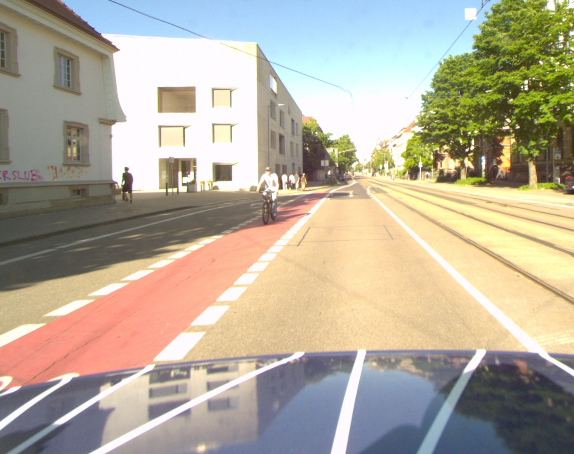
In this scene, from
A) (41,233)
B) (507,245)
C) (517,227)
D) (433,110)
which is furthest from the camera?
(433,110)

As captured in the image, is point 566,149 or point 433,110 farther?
point 433,110

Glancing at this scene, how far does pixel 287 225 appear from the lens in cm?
1207

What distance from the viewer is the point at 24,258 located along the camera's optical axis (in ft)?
30.9

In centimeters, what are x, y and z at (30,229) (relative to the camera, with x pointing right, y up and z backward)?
(-774, 8, -1323)

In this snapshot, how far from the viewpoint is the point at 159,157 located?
35644 mm

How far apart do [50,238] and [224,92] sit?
2484cm

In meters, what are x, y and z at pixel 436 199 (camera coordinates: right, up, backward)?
(8.65, 1.50, -18.91)

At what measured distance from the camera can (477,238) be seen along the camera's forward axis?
7991 mm

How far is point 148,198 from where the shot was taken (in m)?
25.2

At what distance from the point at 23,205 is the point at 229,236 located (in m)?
9.60

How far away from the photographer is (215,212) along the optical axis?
1722 centimetres

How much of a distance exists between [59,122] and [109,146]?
3.15 metres

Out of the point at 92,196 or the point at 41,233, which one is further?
the point at 92,196

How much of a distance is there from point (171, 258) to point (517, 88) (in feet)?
82.9

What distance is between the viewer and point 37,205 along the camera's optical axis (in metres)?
16.2

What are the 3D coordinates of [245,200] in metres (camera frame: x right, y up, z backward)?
(-2.52, 1.91, -25.12)

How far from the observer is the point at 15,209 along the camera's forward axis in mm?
15421

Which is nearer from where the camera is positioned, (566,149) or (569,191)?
(569,191)

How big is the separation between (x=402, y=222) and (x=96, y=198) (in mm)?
15093

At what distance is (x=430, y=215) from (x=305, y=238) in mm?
5437

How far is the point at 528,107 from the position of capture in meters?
20.1

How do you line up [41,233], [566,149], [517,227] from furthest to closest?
[566,149]
[41,233]
[517,227]
